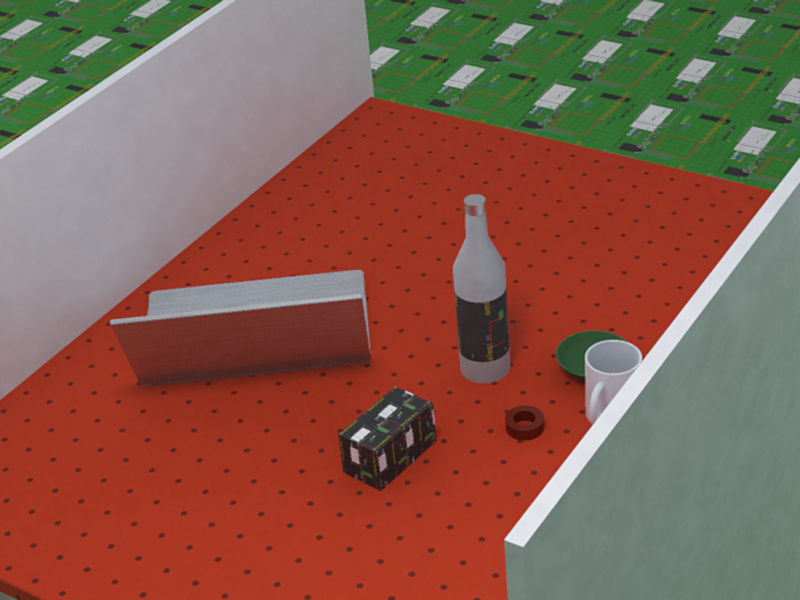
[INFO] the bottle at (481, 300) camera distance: 7.5 ft
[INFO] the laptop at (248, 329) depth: 7.5 ft
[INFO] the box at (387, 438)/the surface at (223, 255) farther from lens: the surface at (223, 255)
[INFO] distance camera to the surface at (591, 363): 7.4 ft
